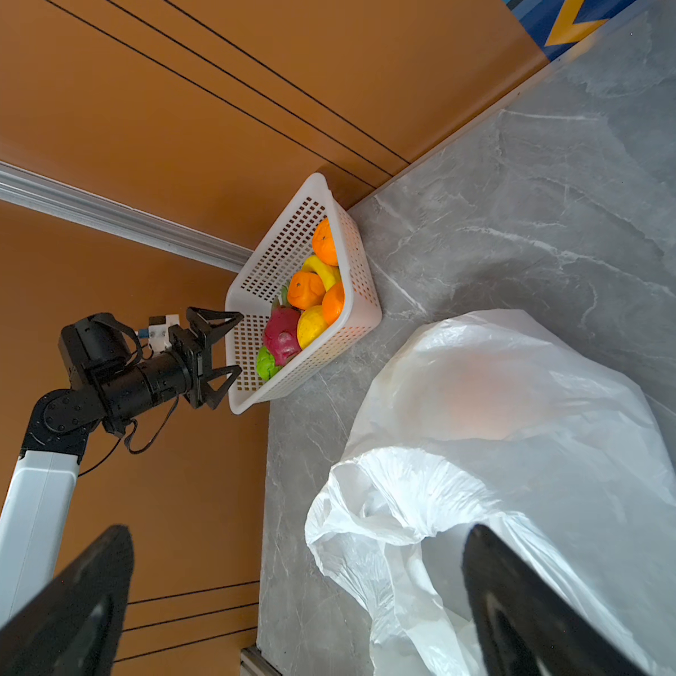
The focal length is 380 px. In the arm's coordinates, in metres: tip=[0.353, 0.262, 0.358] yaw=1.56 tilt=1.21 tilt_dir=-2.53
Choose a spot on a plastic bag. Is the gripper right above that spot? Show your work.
Plastic bag: pixel (498, 442)
Going straight down, the gripper lands at: (671, 512)
Offset right in the picture ≈ -0.055 m
Offset up in the picture ≈ 0.041 m
Picture right, in the arm's axes = (cos(yaw), sin(yaw)) = (cos(1.56), sin(1.56)) = (0.011, 1.000)
Picture up, in the arm's axes = (-sin(yaw), cos(yaw)) = (-1.000, 0.011)
Move = offset right * picture right + offset up * picture up = -0.055 * (0.011, 1.000) + 0.041 * (-1.000, 0.011) = (-0.042, -0.055) m
Target = tip + move = (0.353, 0.262) + (-0.042, -0.055) = (0.311, 0.207) m
Distance to move = sqrt((-0.042)^2 + (-0.055)^2) = 0.069 m
Lined up (within 0.02 m)? 0.069 >= 0.02, so no
